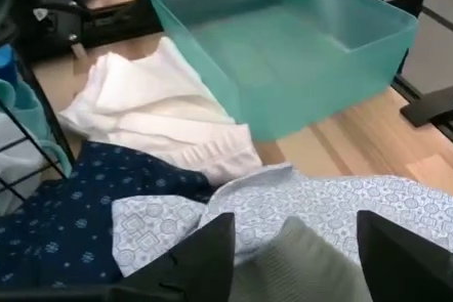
**Tell me whether the dotted navy cloth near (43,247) is left or right of the end effector. Tell me briefly.**
Left, judging by the image.

**What is the remaining forward travel for the fingers to reach the dotted navy cloth, in inches? Tell me briefly.**
Roughly 1.1 in ahead of the tips.

